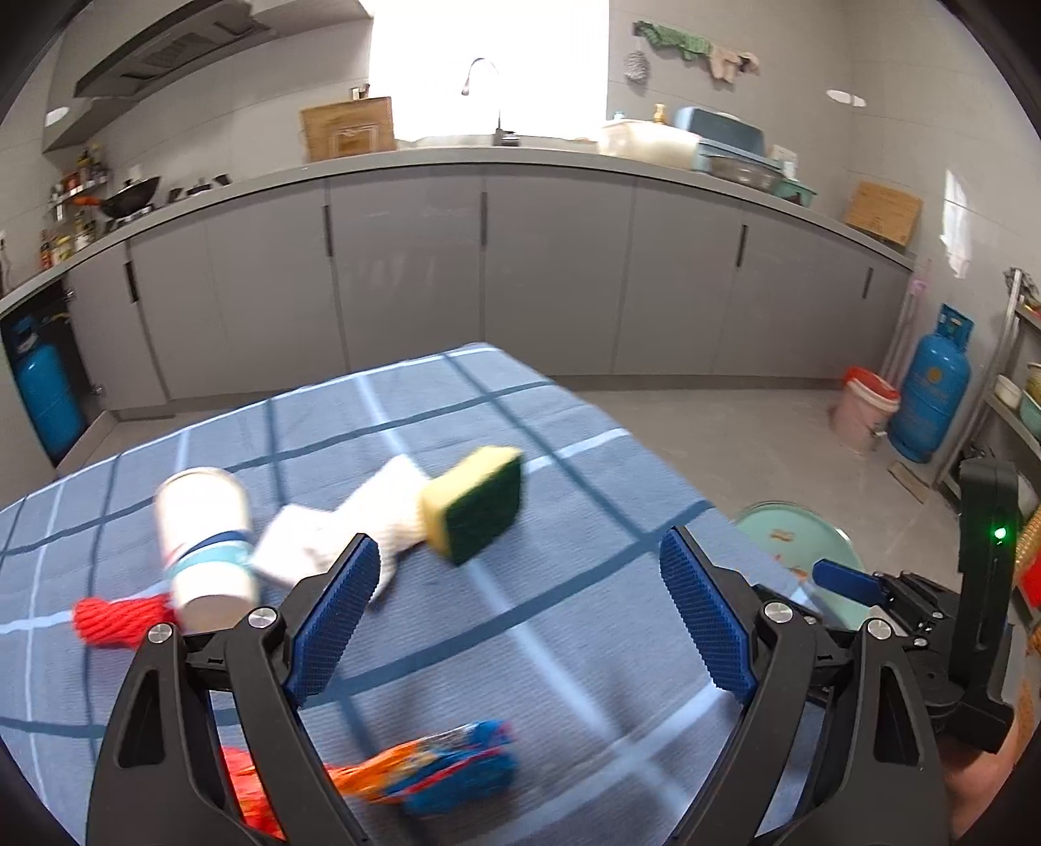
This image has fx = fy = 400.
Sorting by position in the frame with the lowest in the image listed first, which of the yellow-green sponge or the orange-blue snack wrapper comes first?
The orange-blue snack wrapper
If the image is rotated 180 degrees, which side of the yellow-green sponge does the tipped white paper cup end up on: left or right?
Right
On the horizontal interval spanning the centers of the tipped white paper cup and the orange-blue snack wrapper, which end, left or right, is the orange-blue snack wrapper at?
Right
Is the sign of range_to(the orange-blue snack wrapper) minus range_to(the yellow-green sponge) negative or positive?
Negative
